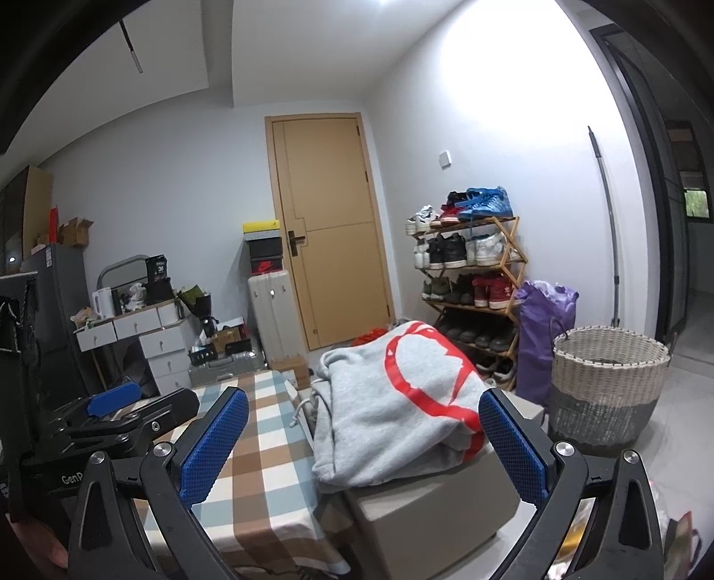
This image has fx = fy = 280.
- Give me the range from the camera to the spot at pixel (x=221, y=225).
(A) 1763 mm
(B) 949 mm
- A
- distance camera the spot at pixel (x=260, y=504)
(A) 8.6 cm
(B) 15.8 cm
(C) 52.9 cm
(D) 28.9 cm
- D
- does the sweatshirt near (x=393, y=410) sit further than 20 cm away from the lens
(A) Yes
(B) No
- A
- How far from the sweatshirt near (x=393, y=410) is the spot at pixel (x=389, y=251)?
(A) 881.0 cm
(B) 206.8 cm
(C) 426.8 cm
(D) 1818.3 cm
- B
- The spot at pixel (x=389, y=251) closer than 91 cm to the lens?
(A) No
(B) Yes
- A
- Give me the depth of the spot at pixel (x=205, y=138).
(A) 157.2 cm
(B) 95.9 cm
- A
